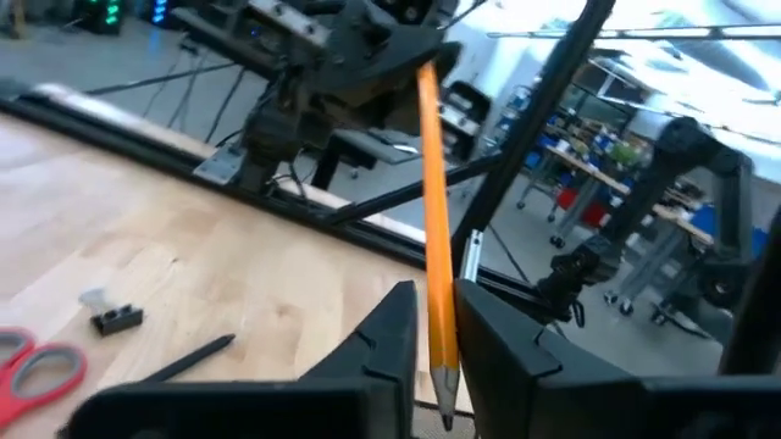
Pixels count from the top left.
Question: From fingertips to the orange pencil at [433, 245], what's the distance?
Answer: That's about 0.5 inches.

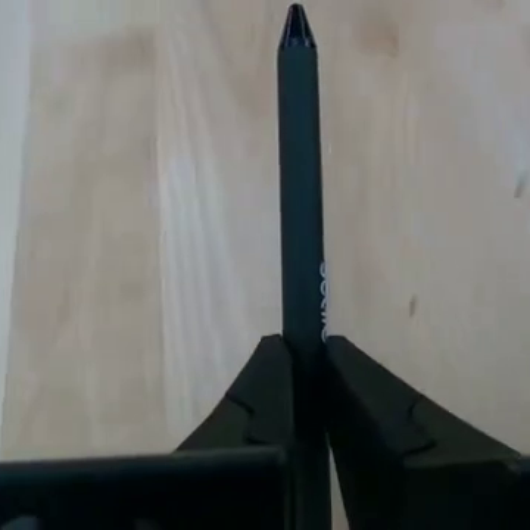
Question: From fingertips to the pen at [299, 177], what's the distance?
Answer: That's about 1.6 inches.

